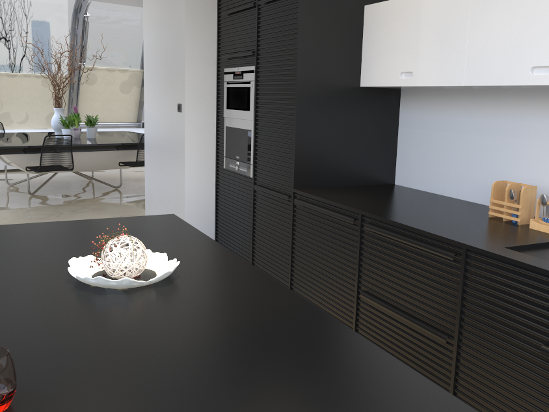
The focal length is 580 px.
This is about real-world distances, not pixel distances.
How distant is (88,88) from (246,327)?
10.6 meters

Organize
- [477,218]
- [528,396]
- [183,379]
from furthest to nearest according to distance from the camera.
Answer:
[477,218] → [528,396] → [183,379]

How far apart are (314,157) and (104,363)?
2665 millimetres

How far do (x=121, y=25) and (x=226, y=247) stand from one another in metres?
7.70

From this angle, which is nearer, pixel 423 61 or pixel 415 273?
pixel 415 273

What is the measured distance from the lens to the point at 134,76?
11625mm

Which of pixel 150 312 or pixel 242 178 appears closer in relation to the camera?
pixel 150 312

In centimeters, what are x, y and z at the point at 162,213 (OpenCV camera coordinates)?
(-108, 7, 560)

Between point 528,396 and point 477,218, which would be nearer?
point 528,396

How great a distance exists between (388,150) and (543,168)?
1205 mm

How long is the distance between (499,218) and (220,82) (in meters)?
2.68

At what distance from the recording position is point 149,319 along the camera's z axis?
4.90 ft

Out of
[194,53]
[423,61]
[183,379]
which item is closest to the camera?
[183,379]

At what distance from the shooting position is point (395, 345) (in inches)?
113

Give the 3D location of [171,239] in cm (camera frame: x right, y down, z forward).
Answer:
(-41, 14, 232)

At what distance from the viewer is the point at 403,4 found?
337cm

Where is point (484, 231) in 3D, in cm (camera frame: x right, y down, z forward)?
(96, 12, 264)

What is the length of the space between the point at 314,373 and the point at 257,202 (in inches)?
121

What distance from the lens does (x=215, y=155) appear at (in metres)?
4.96

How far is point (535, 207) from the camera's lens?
3.04 meters

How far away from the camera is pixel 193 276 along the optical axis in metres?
1.86

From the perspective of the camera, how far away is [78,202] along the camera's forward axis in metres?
7.65

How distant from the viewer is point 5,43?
997 cm
